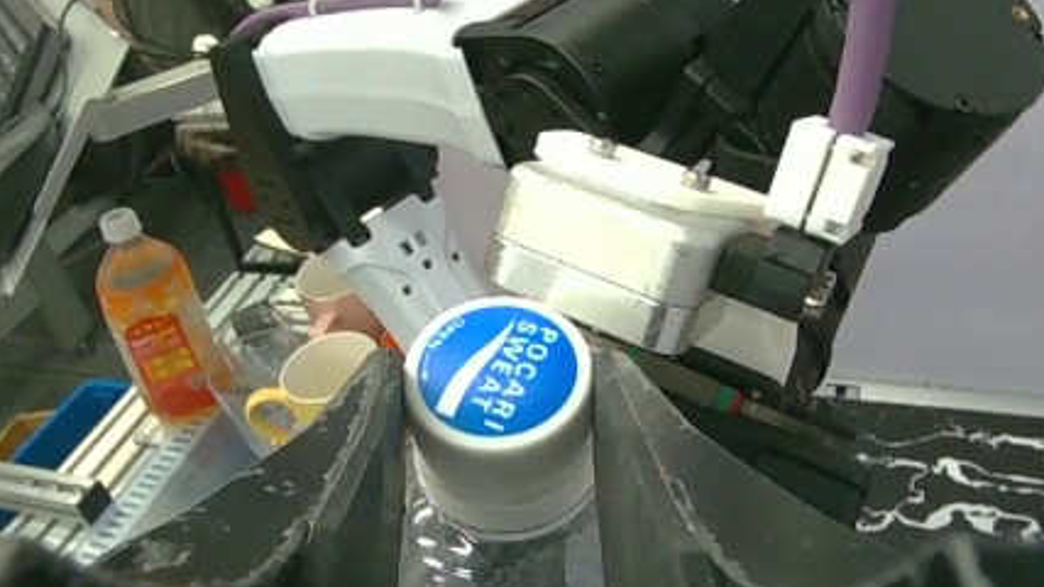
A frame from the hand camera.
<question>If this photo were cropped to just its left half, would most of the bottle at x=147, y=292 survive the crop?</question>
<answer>yes</answer>
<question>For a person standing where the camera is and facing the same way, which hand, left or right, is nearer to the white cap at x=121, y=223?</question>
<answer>left</answer>
